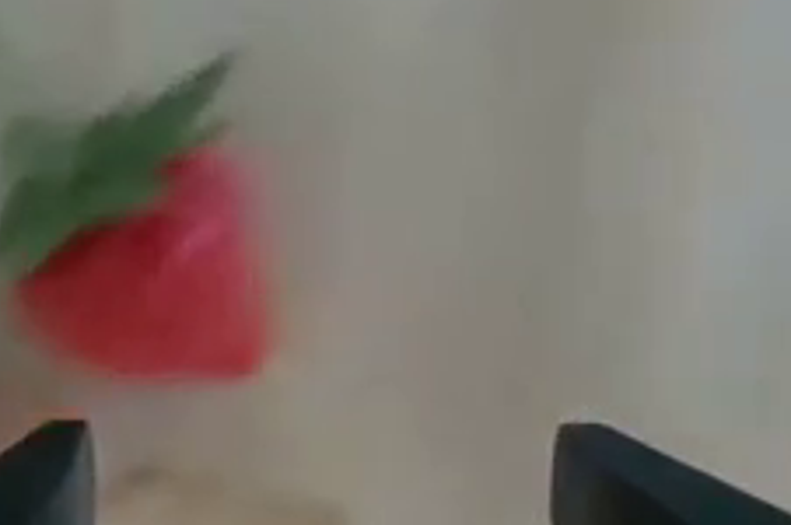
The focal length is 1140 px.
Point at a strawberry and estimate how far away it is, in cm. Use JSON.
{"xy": [124, 243], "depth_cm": 15.7}
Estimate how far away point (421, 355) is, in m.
0.168
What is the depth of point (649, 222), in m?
0.169
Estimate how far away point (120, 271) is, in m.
0.156
